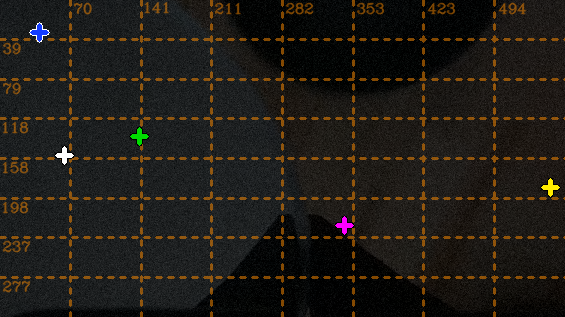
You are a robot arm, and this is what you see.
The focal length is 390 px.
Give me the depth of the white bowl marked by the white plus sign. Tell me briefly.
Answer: Its depth is about 0.135 metres.
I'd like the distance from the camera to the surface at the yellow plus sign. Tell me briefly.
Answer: Maybe 0.276 metres.
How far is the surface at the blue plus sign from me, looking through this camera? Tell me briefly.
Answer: Roughly 0.114 metres.
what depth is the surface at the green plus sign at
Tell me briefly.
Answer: Depth: 0.131 metres.
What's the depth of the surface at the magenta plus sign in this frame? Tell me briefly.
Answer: Somewhere near 0.294 metres.
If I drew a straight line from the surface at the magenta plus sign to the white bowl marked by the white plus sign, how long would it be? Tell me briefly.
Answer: Close to 0.208 metres.
